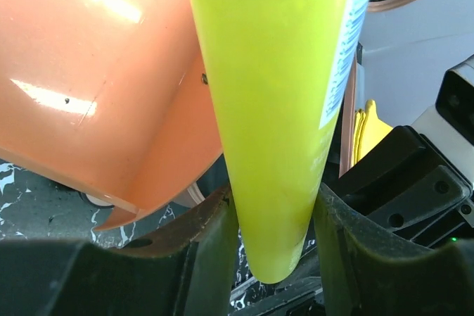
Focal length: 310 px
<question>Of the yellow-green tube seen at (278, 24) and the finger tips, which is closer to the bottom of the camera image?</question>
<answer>the finger tips</answer>
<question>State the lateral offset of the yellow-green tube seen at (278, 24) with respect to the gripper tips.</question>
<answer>0.2 centimetres to the right</answer>
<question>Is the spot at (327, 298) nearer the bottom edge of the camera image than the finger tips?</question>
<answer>yes</answer>
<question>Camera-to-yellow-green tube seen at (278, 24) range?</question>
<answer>5.6 centimetres</answer>
